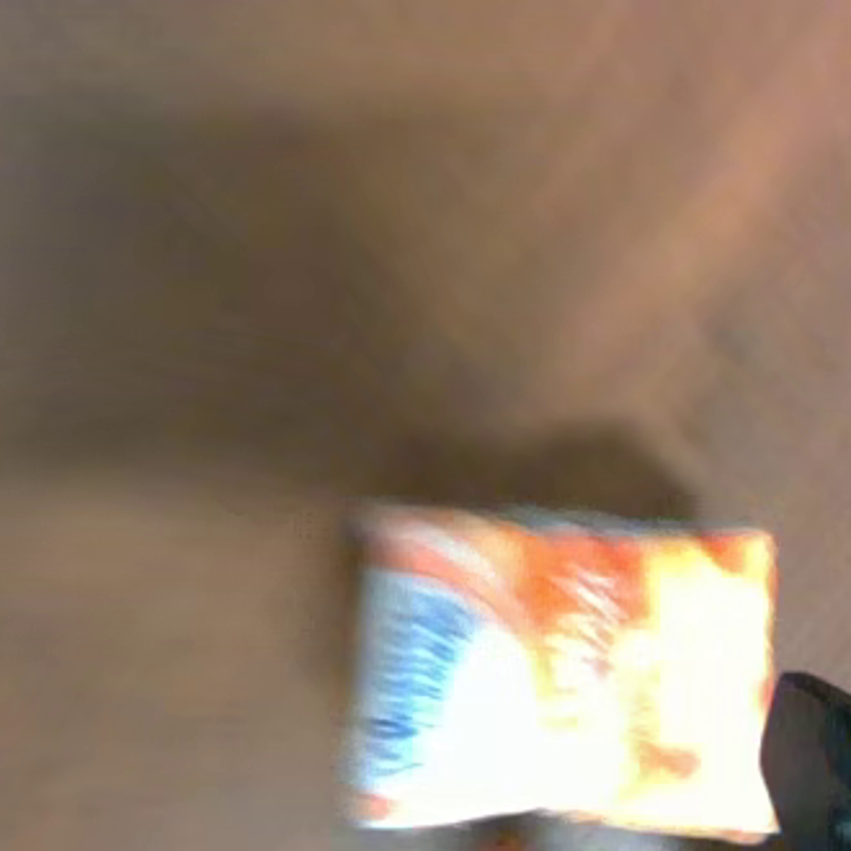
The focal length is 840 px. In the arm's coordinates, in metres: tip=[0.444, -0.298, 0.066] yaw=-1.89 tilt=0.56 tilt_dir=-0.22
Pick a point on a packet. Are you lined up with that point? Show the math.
Packet: at (568, 630)
Where the gripper would land: (348, 678)
Gap right in the image ≈ 0.039 m
Gap up in the image ≈ 0.013 m
Image right, in the arm's axes = (cos(yaw), sin(yaw)) = (cos(-1.89), sin(-1.89)) = (-0.314, -0.949)
Image up, in the arm's axes = (-sin(yaw), cos(yaw)) = (0.949, -0.314)
Move = gap right × image right + gap up × image up = 0.039 × (-0.314, -0.949) + 0.013 × (0.949, -0.314) = (0.000, -0.041) m
Target = tip + move = (0.444, -0.298) + (0.000, -0.041) = (0.444, -0.339) m
Distance to move = √(0.000² + (-0.041)²) = 0.041 m
Lined up (within 0.02 m)? 0.041 ≥ 0.02, so no
